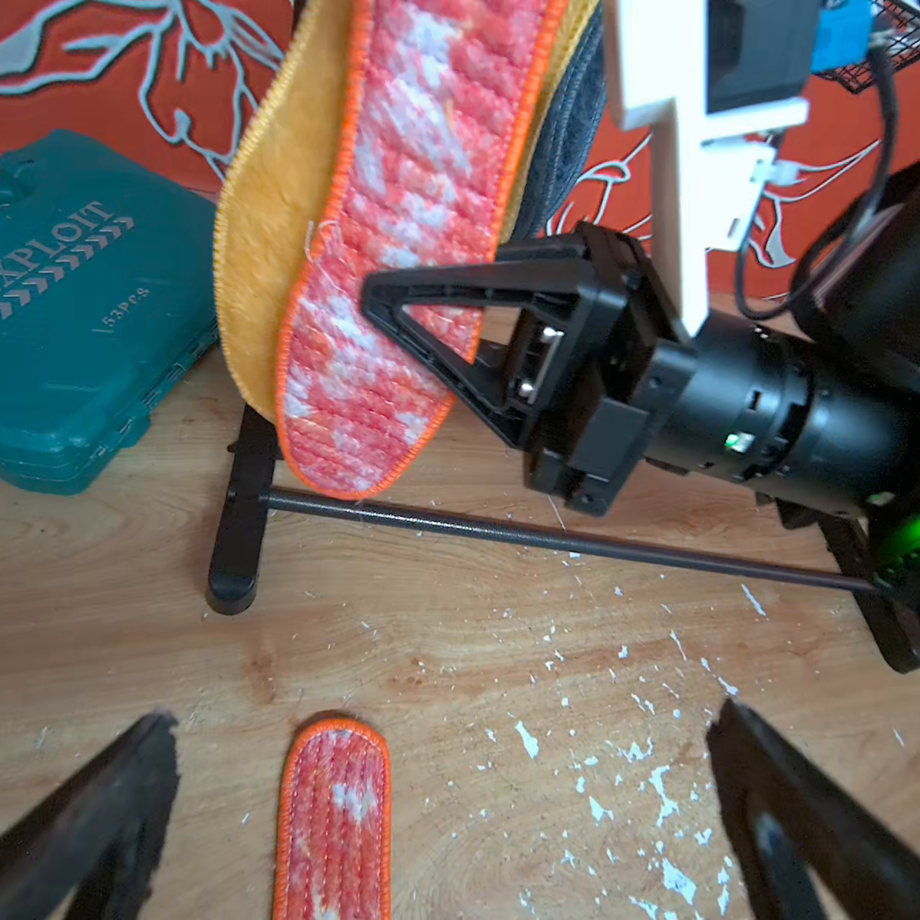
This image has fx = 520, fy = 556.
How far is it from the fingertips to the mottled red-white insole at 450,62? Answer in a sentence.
Measured at the fingertips, my distance to the mottled red-white insole at 450,62 is 6.5 inches.
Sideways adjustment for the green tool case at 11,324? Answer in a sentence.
Taken left-right from the claw, the green tool case at 11,324 is located 9.5 inches to the left.
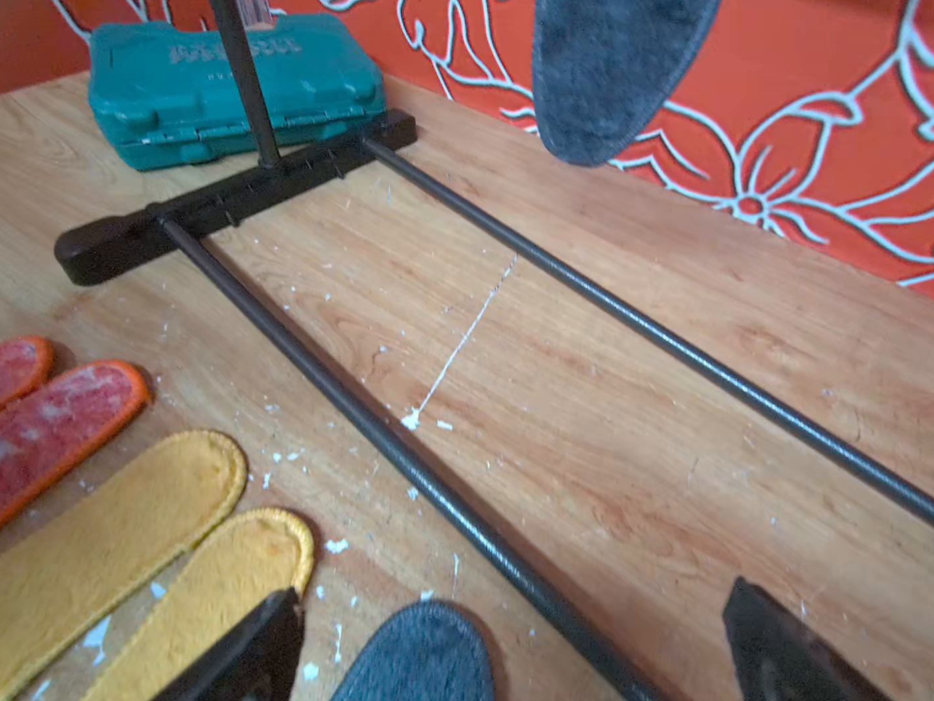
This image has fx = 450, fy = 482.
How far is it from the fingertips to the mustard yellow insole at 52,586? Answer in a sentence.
Measured at the fingertips, my distance to the mustard yellow insole at 52,586 is 9.4 inches.
